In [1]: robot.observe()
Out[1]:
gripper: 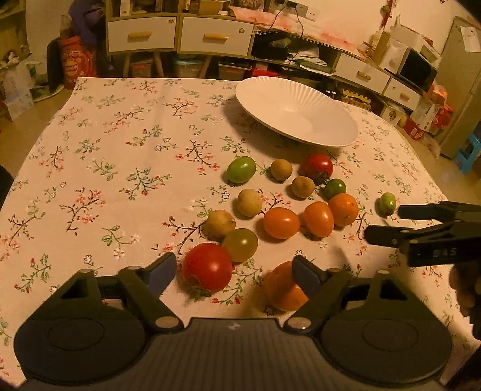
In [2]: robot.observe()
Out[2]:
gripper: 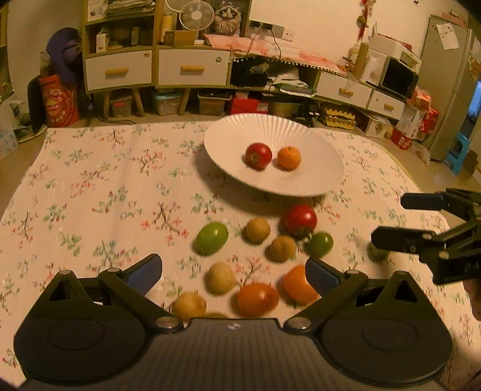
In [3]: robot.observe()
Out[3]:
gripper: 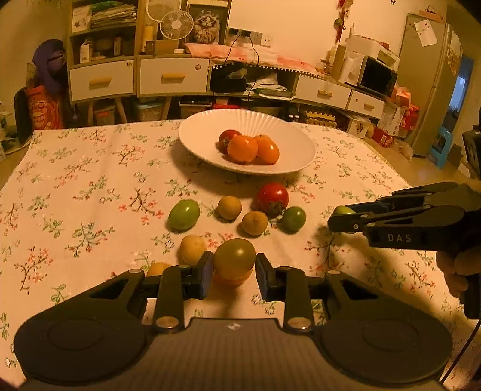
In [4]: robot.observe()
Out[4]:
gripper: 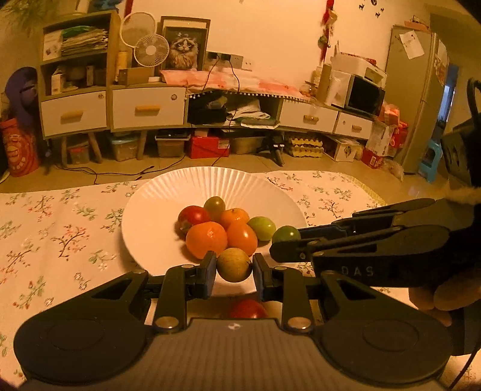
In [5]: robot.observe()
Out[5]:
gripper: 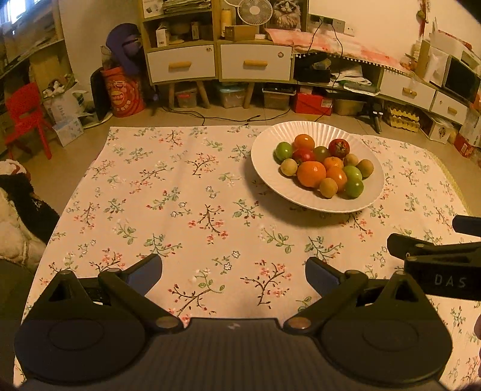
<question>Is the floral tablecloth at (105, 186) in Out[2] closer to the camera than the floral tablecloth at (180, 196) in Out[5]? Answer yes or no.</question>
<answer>yes</answer>
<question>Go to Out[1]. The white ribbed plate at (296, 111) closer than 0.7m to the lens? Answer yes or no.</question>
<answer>yes</answer>
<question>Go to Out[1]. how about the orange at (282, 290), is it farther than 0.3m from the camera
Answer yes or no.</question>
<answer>no</answer>
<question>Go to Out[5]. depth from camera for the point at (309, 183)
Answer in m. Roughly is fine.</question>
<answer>0.30m</answer>
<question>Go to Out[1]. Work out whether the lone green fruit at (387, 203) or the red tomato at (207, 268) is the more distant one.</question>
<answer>the lone green fruit</answer>
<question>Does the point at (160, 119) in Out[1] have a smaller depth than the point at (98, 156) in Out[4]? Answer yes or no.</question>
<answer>yes</answer>
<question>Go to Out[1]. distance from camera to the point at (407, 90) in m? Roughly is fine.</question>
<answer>1.17m</answer>
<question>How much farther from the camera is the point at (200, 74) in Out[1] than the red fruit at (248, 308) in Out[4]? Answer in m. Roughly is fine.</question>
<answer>0.95m</answer>
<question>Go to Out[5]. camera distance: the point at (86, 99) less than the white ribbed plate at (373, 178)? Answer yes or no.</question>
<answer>no</answer>
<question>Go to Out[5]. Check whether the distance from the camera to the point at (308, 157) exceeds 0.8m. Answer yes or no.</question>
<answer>no</answer>
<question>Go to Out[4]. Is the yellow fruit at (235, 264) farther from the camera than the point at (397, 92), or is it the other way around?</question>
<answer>the point at (397, 92)</answer>
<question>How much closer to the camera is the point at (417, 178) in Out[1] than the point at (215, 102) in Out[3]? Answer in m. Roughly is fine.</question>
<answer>0.86m</answer>
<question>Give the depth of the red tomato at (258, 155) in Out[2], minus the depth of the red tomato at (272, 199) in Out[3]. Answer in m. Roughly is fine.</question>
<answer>0.06m</answer>
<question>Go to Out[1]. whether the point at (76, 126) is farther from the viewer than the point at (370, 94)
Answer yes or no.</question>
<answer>no</answer>
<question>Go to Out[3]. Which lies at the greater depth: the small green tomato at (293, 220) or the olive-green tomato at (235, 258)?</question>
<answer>the small green tomato</answer>
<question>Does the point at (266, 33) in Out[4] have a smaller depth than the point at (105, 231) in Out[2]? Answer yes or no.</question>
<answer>no</answer>
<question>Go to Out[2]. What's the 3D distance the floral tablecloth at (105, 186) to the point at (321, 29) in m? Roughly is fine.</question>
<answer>1.65m</answer>
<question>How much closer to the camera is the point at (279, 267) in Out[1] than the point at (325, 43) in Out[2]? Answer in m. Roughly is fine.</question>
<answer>1.00m</answer>
